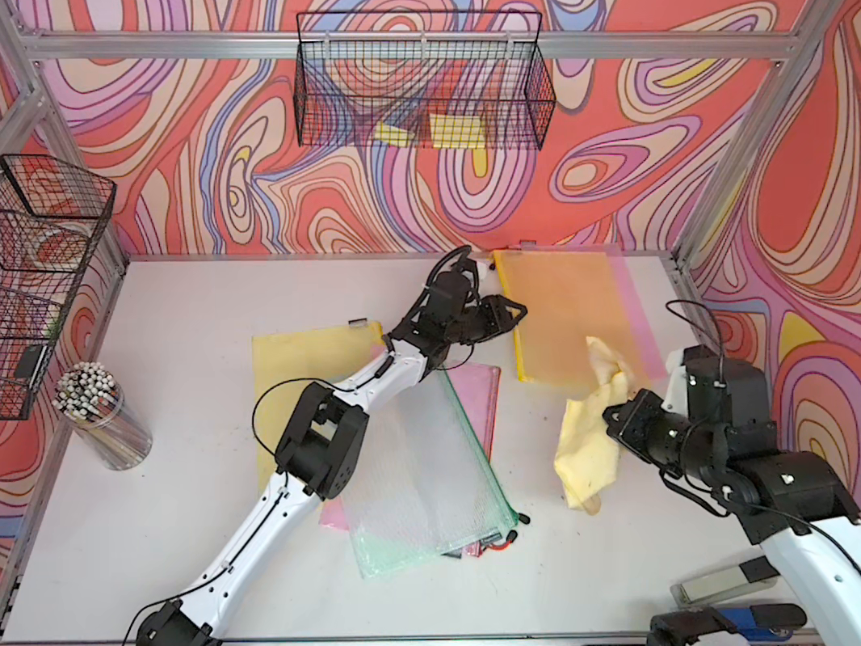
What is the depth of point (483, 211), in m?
1.20
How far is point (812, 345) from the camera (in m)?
0.94
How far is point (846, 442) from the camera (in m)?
0.84
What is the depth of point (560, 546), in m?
0.86
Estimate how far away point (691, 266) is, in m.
1.27
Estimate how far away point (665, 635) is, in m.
0.67
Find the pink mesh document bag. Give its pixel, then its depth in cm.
(655, 358), 107.6 cm
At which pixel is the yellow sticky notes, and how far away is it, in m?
(449, 133), 0.845 m
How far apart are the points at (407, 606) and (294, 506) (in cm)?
24.8
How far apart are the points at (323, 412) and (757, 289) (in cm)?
80.3
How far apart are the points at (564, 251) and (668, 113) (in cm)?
34.1
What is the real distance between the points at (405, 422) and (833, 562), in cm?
61.2
